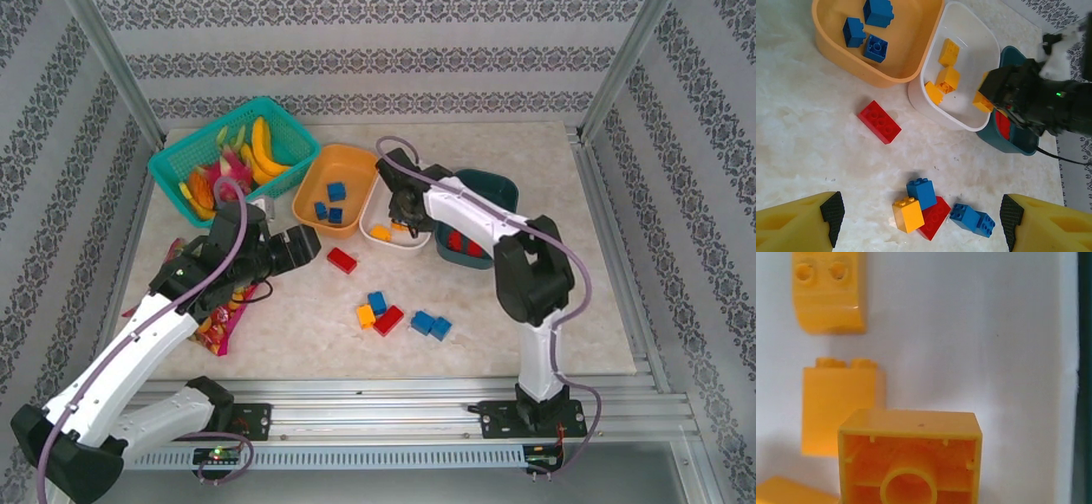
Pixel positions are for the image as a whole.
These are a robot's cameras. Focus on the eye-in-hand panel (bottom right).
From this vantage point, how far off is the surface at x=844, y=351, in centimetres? Maybe 17.0 cm.
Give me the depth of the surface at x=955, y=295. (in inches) Estimated at 6.6 in.
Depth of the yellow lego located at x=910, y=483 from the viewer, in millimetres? Somewhere near 76 mm.
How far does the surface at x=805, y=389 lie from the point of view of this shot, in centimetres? 13.8 cm from the camera.
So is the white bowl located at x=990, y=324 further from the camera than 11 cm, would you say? Yes
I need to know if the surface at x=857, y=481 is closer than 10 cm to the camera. Yes
